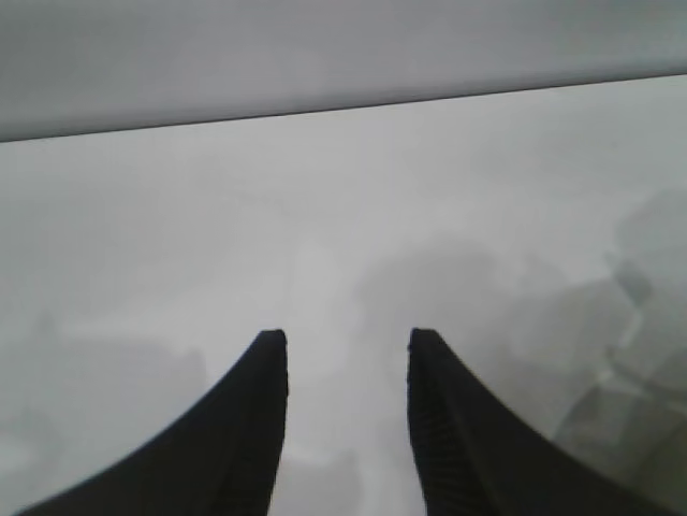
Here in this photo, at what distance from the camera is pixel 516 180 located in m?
0.349

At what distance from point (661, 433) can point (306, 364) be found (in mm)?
202

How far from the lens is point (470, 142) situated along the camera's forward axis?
1.148 ft

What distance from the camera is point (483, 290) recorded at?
12.33 inches

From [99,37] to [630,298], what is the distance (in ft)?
1.045

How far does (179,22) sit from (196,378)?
160 millimetres

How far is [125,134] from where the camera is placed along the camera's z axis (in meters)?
0.286

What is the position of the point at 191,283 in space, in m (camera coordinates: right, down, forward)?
(-0.077, 0.020, 0.269)

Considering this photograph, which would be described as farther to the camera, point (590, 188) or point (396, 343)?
point (590, 188)

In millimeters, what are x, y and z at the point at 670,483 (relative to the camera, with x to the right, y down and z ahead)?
(170, 128, 299)

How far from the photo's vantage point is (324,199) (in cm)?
30.6

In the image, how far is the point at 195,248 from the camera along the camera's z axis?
0.276 meters

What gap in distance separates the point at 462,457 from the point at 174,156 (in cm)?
24.7

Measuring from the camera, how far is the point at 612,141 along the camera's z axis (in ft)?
1.263

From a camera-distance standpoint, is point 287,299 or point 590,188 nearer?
point 287,299

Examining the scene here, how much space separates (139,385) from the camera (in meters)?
0.247

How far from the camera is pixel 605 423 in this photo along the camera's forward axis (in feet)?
0.994

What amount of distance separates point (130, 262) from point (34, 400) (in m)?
0.070

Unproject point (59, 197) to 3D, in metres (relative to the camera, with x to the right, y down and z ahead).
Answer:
(-0.138, -0.022, 0.266)

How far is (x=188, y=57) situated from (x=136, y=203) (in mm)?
75
